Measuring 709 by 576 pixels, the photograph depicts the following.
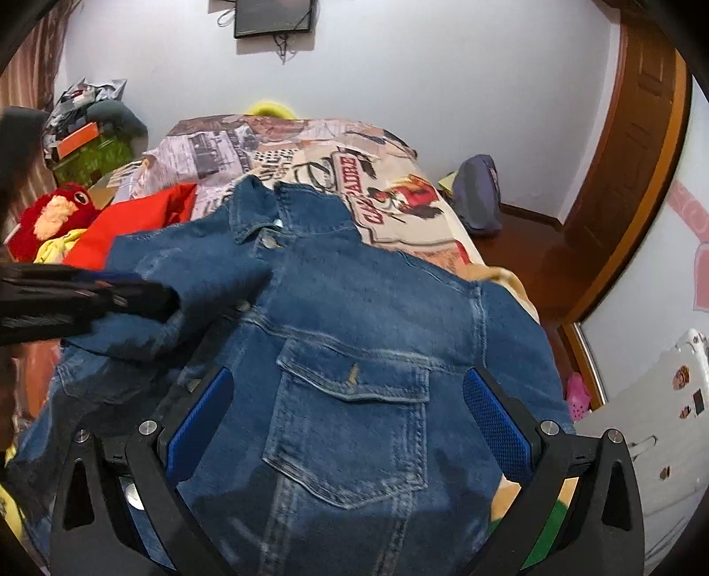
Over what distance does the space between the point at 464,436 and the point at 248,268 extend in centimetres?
25.2

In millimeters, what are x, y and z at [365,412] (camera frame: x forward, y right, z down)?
(198, 15, 93)

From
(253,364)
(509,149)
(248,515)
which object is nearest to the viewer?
(248,515)

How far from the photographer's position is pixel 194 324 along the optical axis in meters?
0.195

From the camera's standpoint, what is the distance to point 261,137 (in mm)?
644

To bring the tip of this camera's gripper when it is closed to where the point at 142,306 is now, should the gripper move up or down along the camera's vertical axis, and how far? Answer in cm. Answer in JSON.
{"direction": "up", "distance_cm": 2.9}

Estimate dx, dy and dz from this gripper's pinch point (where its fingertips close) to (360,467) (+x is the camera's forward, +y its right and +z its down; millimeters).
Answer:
(21, 8, 76)

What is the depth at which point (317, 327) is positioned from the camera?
255mm

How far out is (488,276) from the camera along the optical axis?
0.349 metres

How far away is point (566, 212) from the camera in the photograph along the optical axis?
4.890ft

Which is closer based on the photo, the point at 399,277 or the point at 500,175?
the point at 399,277

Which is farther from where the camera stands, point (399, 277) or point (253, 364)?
point (399, 277)

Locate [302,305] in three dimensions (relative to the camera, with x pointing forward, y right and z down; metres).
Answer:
(0.272, -0.045, 0.012)

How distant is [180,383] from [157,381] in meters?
0.025

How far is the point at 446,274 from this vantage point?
0.332 meters

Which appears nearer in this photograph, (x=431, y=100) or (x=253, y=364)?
(x=253, y=364)

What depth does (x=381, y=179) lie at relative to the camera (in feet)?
1.857

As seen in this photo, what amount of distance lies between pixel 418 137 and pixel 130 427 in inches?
63.73

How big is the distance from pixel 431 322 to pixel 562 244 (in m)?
1.917

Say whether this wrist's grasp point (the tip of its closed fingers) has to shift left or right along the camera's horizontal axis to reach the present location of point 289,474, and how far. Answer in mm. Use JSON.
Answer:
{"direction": "left", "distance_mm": 35}

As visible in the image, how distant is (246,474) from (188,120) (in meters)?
0.856

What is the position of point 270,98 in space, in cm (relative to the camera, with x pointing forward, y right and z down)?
(113.3, -40.3, -103.3)

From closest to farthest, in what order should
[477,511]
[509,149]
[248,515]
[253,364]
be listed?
[248,515]
[477,511]
[253,364]
[509,149]

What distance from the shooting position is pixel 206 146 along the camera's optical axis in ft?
1.806

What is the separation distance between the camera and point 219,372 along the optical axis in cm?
9.6

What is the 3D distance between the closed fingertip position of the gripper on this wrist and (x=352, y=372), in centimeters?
9.9

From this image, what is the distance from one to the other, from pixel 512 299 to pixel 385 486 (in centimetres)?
27.6
